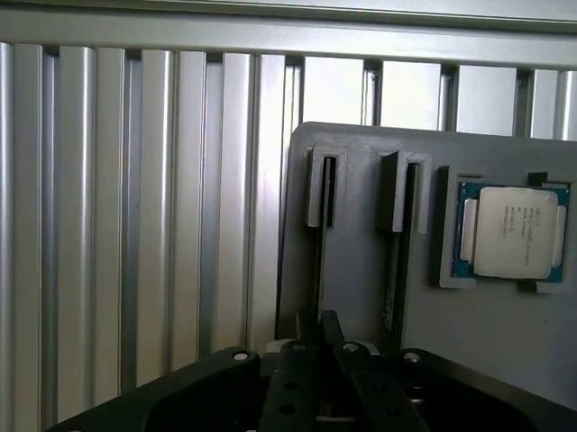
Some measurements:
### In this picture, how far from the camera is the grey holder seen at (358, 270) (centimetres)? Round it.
18

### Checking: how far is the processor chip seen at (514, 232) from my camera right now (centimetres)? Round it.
16

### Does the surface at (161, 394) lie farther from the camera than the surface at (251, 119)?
No.

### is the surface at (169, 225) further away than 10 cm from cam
Yes.

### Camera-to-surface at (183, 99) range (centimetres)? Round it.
18

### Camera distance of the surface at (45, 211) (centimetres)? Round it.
18

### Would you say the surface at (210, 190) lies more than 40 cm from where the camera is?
No.

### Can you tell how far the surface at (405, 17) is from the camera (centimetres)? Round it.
18

